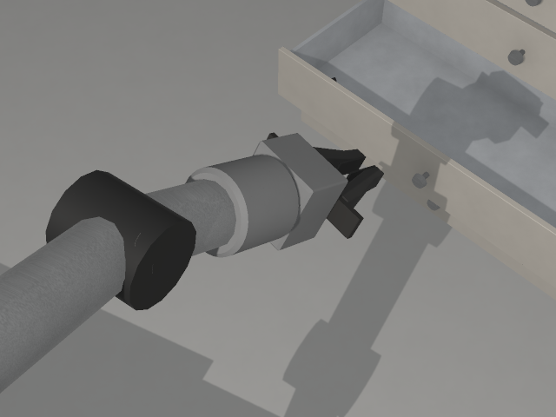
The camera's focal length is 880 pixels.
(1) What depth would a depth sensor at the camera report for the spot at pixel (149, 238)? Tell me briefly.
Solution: It's about 0.45 m away.
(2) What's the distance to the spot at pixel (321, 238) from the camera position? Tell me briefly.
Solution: 1.88 m.
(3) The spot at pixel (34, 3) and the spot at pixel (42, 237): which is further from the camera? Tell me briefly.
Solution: I think the spot at pixel (34, 3).
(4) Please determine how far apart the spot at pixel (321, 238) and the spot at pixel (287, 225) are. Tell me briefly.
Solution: Approximately 1.33 m.
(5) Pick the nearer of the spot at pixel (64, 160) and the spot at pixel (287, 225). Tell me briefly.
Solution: The spot at pixel (287, 225) is closer.
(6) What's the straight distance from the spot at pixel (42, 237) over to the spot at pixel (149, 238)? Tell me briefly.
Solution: It's about 1.49 m.
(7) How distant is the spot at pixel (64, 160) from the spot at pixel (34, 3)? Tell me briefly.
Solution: I get 0.57 m.
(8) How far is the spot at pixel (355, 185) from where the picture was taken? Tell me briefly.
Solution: 0.62 m.
